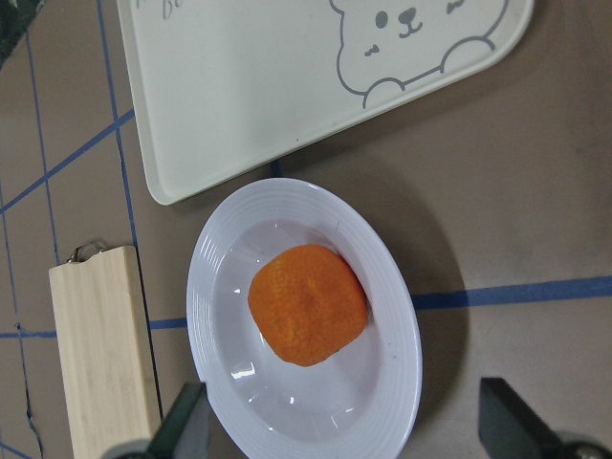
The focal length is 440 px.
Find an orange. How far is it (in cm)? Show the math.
Position in the image: (307, 296)
Edges: (277, 257), (338, 349)
Size in pixels = sqrt((338 - 277)^2 + (349 - 257)^2) = 110 px
Real size: about 6.6 cm
Depth = focal length * real size / size in pixels = 440 * 6.6 / 110 = 26.4 cm
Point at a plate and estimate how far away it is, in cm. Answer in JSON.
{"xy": [349, 405], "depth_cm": 30.2}
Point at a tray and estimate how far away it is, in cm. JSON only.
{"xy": [241, 81], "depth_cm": 37.5}
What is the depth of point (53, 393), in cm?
71.0
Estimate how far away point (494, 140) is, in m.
0.245
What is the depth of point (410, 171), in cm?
27.9
